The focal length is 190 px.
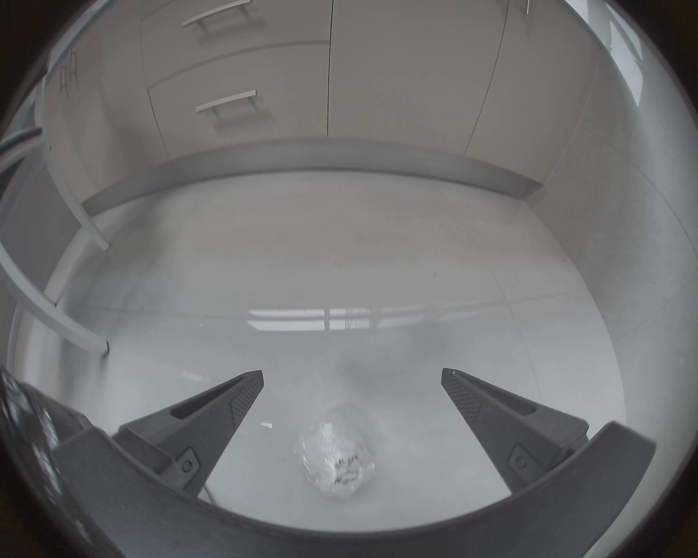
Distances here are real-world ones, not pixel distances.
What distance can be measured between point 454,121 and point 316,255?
1.570 ft

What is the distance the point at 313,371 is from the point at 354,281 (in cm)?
14.3

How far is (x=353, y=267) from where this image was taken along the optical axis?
0.307m

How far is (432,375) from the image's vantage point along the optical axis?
21.5 centimetres

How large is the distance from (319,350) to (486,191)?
75.8cm

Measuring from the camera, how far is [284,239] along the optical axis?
333 millimetres

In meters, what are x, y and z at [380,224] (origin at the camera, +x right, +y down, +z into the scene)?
(0.065, -0.112, 0.377)

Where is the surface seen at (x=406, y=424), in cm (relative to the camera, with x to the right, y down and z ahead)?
(6.7, 16.8, 17.9)

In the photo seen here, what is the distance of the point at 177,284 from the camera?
258 mm

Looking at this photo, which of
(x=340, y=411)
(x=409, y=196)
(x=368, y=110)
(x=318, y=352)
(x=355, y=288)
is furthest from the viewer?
(x=409, y=196)

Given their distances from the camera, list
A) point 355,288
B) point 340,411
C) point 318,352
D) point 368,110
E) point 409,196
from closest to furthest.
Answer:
1. point 340,411
2. point 318,352
3. point 355,288
4. point 368,110
5. point 409,196

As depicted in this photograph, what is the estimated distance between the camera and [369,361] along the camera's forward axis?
22.2cm

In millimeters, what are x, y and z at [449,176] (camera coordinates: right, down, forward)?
(334, -342, 532)

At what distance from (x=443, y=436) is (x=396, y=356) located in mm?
119

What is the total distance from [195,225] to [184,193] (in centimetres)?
23.4

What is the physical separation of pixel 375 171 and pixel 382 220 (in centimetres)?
25.2

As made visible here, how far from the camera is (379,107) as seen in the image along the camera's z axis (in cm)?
33.3

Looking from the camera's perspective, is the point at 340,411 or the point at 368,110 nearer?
the point at 340,411

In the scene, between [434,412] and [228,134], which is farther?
[228,134]

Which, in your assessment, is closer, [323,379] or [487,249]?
[323,379]

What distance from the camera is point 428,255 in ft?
1.104

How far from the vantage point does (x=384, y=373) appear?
0.214 m

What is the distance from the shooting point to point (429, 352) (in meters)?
0.232
